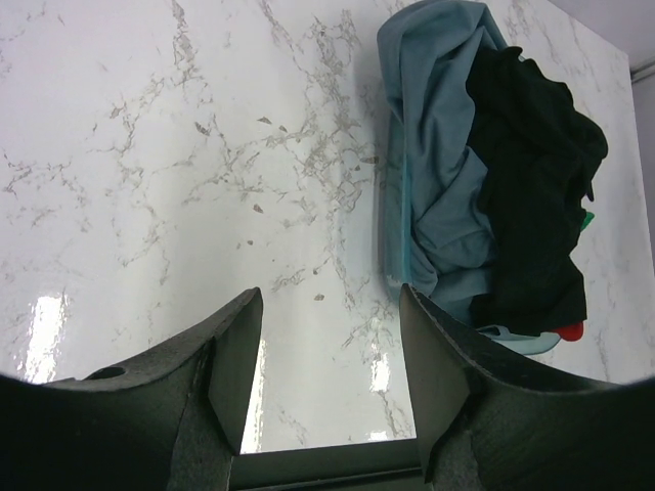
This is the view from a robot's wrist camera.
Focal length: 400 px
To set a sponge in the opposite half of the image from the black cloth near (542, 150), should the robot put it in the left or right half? left
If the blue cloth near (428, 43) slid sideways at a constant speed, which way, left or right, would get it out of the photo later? left
